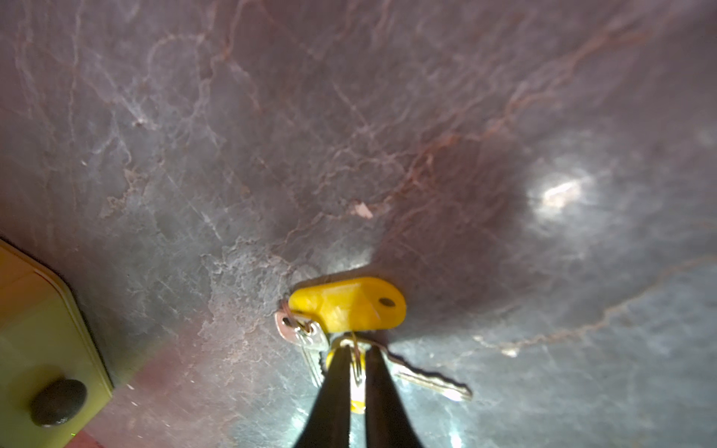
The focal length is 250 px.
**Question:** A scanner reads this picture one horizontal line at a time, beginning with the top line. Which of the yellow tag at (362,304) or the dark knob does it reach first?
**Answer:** the yellow tag

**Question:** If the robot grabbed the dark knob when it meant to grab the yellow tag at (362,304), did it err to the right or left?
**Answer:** left

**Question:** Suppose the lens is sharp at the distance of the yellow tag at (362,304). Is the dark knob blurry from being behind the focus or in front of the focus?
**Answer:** behind the focus

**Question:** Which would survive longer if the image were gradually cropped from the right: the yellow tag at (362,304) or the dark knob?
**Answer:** the dark knob

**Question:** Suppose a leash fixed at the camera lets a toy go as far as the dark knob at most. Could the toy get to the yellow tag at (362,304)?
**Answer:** yes

